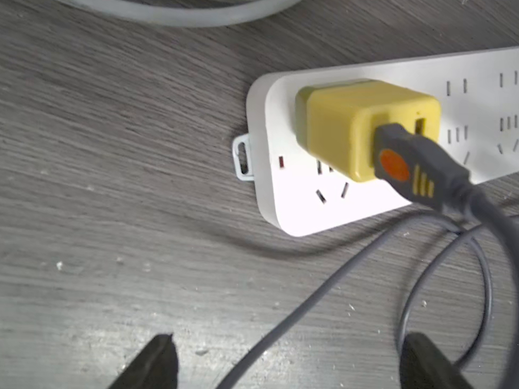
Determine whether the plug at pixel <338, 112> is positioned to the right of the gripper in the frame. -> Yes
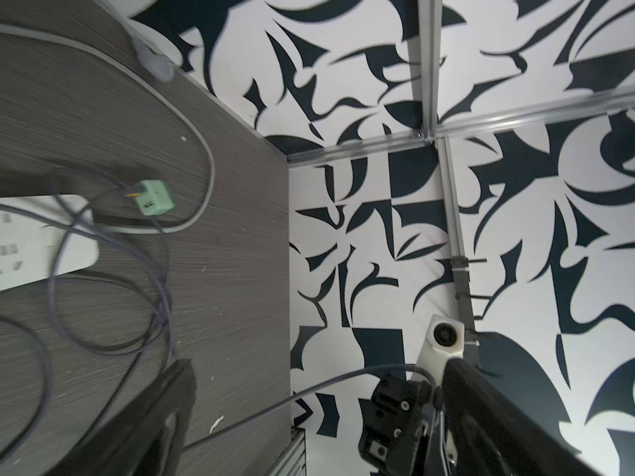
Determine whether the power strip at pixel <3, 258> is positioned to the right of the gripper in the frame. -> No
